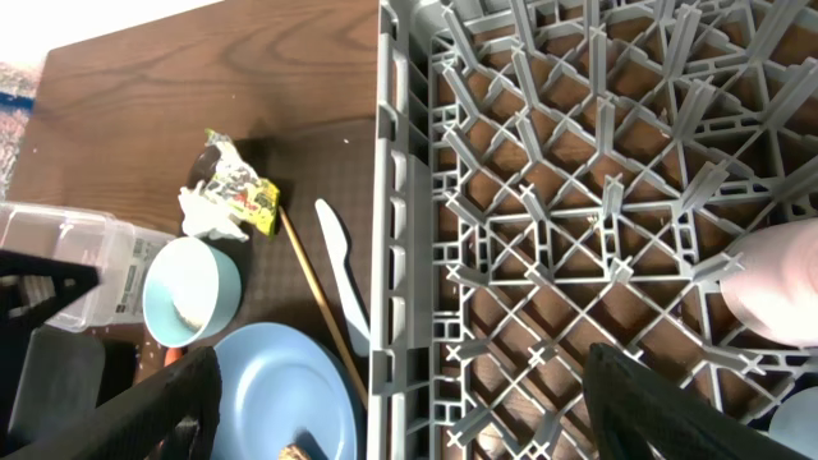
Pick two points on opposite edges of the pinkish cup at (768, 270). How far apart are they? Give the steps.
Real size ≈ 6.8 cm
Edge pixels: (768, 228), (768, 339)
Apparent size = 339 - 228 = 111 px
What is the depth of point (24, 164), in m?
0.766
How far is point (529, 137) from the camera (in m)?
0.310
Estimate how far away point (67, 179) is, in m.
0.692
